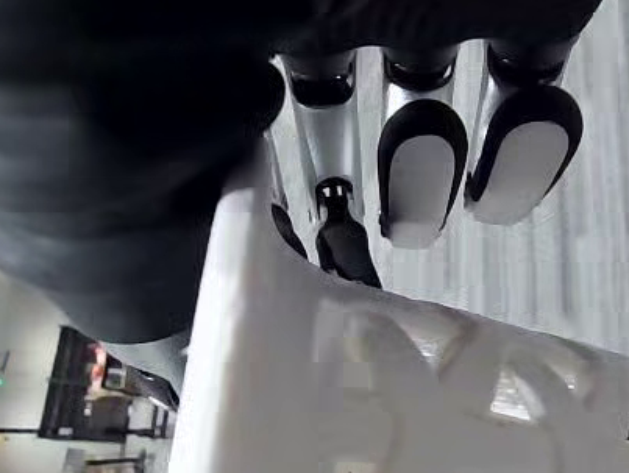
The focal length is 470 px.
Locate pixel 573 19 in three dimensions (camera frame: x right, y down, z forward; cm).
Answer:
(3.9, -3.2, 7.3)

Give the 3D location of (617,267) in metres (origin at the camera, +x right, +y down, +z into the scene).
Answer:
(0.426, 0.042, 0.632)

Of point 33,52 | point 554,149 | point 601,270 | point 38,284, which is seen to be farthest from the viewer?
point 601,270

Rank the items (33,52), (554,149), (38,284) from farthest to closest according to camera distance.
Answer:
(554,149) → (38,284) → (33,52)

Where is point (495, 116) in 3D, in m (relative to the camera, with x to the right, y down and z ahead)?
(0.040, -0.026, 0.105)

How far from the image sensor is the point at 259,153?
0.217ft

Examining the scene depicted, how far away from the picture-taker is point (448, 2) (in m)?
0.07

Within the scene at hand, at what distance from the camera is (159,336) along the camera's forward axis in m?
0.08

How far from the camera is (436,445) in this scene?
58mm

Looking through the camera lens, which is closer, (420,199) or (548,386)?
(548,386)

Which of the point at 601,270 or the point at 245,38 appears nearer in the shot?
the point at 245,38

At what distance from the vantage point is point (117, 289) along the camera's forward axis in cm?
6.7

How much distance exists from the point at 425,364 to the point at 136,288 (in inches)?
1.63

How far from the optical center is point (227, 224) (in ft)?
0.20

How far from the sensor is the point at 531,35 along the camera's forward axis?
0.252 feet

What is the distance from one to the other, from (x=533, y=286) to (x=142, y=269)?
0.78 metres

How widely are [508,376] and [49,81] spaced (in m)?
0.07

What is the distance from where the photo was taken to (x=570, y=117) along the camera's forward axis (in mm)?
99

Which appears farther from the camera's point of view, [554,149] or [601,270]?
[601,270]

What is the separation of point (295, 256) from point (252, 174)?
13 mm

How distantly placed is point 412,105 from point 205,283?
64 mm

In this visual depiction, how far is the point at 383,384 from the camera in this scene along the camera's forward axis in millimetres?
60
